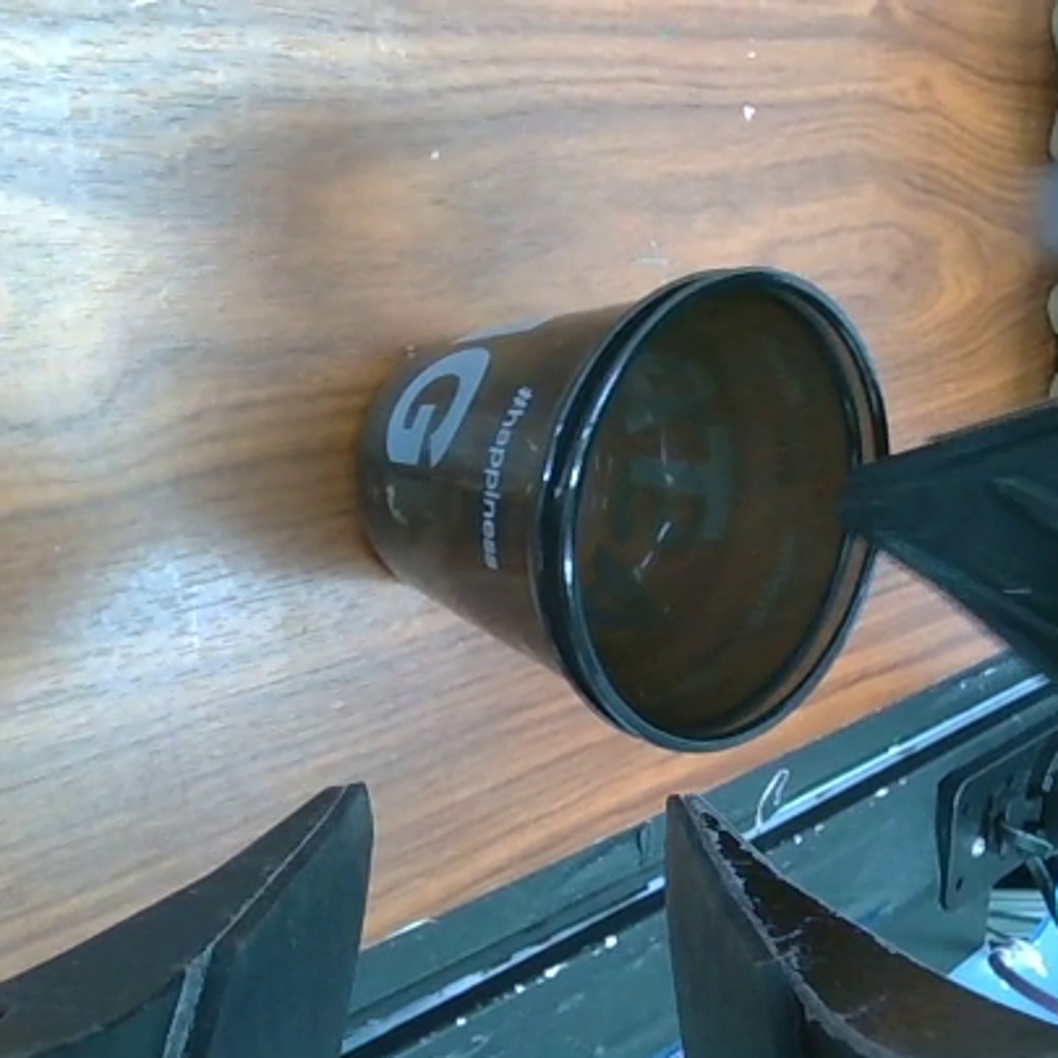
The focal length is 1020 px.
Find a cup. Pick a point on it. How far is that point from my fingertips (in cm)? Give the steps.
Where the fingertips would meet: at (514, 803), depth ≈ 14.8 cm
Cup: at (706, 589), depth ≈ 22.7 cm
Forward = object depth - fingertip depth = 22.7 - 14.8 = 7.9 cm
Right of the fingertips ≈ 3.8 cm
Down from the fingertips ≈ -3.5 cm
Total distance = √(forward² + right² + down²) = √(7.9² + 3.8² + (-3.5)²) = 9.4 cm
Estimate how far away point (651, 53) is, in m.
0.27
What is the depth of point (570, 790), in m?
0.32
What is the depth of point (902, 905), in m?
0.47
